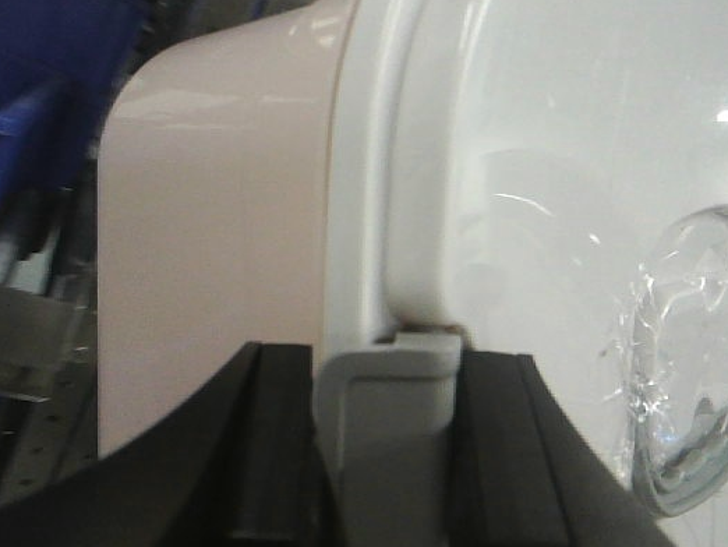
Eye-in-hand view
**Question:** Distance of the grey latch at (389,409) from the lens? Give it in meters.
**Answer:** Approximately 0.102 m.

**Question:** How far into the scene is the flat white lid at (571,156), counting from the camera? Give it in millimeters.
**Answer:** Roughly 146 mm.

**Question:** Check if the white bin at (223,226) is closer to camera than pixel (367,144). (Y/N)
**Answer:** N

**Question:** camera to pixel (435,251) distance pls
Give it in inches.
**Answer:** Pixel (435,251) sits about 4.6 in away.

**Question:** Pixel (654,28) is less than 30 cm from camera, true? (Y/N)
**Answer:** Y

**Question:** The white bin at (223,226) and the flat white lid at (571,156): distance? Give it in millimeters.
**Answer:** My estimate is 75 mm.

